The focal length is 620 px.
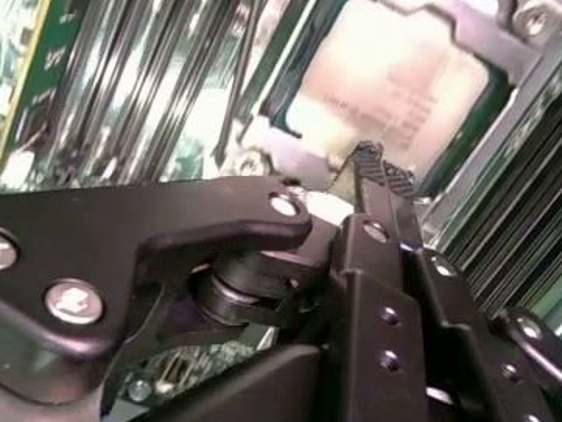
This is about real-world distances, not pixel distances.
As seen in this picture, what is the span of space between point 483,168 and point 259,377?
12.0 cm

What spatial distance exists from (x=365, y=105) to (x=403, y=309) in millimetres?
79

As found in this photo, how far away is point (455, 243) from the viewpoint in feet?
0.62

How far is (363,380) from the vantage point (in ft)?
0.24

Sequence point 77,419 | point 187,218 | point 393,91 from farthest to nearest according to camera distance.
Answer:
point 393,91 > point 187,218 > point 77,419

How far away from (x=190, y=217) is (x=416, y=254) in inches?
1.95

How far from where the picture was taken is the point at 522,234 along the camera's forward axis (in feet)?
0.61

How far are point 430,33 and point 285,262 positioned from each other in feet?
0.25

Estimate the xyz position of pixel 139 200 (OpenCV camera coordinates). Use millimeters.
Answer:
(-21, -2, 96)

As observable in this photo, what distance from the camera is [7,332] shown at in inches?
2.61

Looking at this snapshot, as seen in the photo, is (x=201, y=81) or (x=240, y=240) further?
(x=201, y=81)

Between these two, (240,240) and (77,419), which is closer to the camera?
(77,419)

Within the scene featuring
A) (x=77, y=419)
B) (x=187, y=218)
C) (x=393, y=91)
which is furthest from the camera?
(x=393, y=91)

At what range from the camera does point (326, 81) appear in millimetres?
160

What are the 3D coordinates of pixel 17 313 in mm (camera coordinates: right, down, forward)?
(-28, 11, 67)

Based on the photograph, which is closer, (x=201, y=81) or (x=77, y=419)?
(x=77, y=419)

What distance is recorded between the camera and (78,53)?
162 mm

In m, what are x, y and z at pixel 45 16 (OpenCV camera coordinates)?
(-0.048, -0.040, 0.131)

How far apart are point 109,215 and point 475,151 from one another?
0.384ft

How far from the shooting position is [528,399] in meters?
0.09

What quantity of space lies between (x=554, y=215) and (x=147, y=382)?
14.8 centimetres

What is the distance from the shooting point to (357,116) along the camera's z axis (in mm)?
164

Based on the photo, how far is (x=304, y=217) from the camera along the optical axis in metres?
0.11
